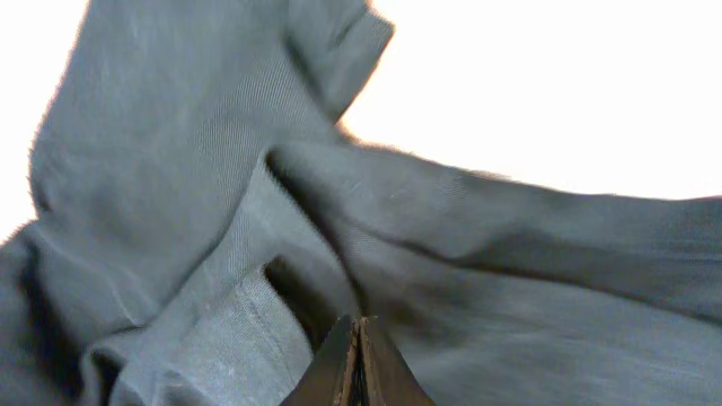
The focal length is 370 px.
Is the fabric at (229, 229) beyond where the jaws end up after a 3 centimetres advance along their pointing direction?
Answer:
yes
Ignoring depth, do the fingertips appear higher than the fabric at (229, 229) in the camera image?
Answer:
no
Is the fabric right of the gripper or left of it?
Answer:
left
